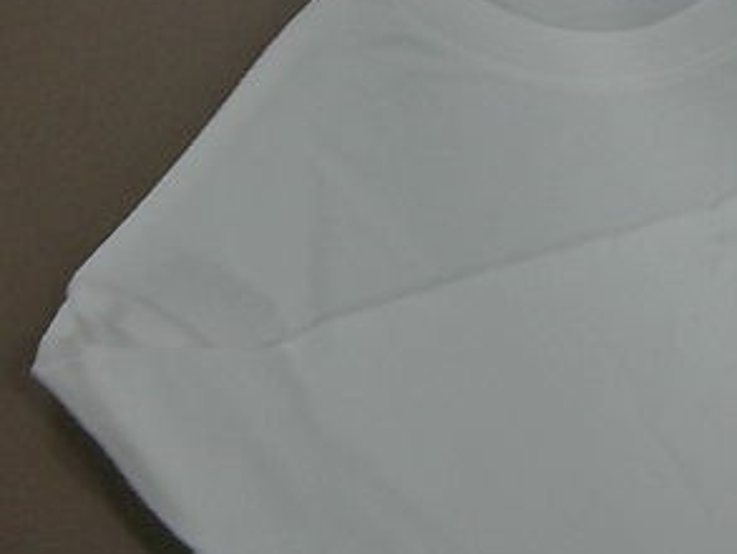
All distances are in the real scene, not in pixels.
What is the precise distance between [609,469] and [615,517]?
14 mm

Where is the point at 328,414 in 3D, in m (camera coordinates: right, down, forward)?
(-0.012, 0.043, 0.379)

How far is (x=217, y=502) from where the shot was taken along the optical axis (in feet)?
1.224

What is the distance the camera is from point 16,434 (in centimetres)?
38.7

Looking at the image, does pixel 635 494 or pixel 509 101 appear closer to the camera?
pixel 635 494

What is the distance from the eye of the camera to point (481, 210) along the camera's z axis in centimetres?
39.8

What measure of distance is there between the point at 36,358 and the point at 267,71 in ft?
0.409

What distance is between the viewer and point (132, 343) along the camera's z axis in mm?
392

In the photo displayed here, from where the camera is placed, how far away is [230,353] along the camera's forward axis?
388 mm

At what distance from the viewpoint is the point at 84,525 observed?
376mm

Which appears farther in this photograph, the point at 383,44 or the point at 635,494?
the point at 383,44

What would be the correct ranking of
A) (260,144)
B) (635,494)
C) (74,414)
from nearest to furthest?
(635,494) → (74,414) → (260,144)

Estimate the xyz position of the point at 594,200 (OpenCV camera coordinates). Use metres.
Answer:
(0.077, -0.026, 0.395)

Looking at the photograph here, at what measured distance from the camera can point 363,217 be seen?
40.0 centimetres

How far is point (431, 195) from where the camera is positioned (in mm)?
401

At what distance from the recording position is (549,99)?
0.409 metres

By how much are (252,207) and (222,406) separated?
68 millimetres

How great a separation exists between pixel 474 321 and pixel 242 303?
0.250ft

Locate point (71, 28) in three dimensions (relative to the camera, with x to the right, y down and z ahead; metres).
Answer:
(-0.109, -0.091, 0.435)

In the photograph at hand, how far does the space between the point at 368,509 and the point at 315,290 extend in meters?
0.073

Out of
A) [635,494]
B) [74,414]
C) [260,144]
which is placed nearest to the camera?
[635,494]

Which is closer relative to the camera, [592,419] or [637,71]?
[592,419]

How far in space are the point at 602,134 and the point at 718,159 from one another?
0.135ft
